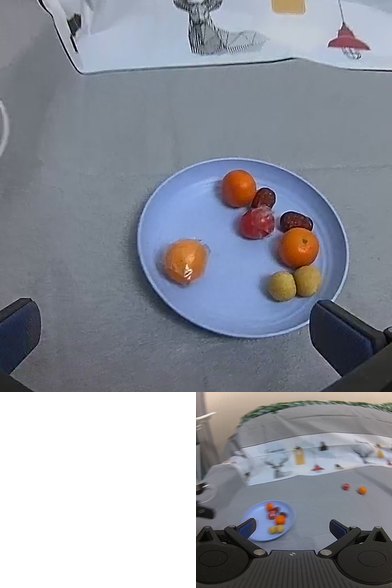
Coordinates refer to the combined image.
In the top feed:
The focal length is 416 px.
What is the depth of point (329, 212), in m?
0.393
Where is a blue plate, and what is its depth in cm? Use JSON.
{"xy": [223, 309], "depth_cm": 34.8}
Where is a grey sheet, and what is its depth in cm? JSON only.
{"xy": [102, 120], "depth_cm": 49.8}
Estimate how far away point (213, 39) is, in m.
0.606
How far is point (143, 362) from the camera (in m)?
0.319
